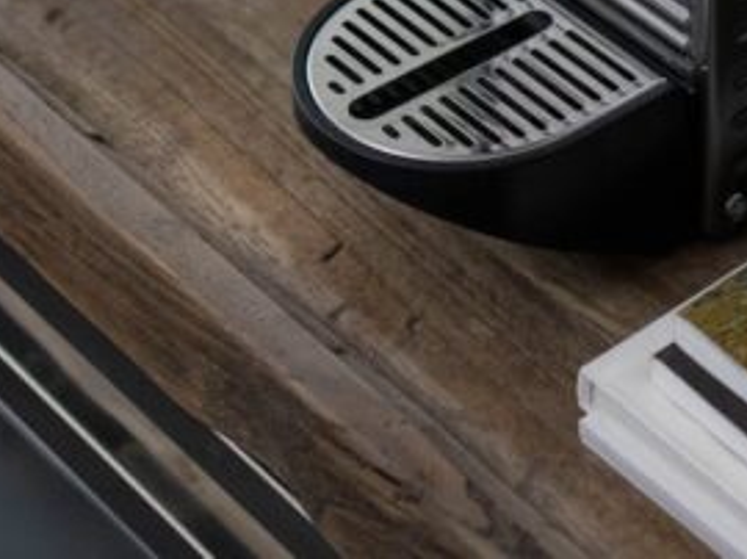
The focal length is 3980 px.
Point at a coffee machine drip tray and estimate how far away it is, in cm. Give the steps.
Pixel: (463, 65)
Endpoints: (305, 56), (668, 81)
Apparent span = √((668 − 305)² + (81 − 56)²) = 364 px
Real span ≈ 9.9 cm
Distance = focal length × real span / apparent span = 3980 × 9.9 / 364 = 108.2 cm
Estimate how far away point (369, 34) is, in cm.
109.3
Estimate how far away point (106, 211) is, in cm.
110.5
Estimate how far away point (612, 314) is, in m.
1.078
